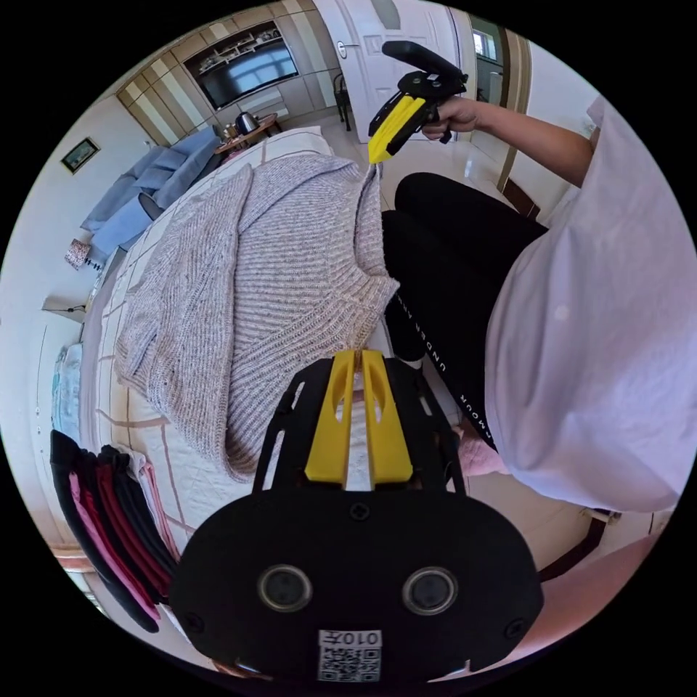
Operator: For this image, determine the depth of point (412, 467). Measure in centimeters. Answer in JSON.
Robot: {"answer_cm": 6.3}
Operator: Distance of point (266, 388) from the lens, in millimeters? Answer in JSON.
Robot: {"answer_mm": 212}
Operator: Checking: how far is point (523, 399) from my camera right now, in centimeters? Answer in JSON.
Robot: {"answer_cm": 16.6}
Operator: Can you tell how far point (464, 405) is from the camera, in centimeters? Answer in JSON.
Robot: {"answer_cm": 28.6}
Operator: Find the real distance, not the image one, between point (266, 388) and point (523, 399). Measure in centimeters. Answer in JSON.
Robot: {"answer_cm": 27.9}
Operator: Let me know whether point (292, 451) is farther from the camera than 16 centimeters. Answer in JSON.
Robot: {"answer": false}
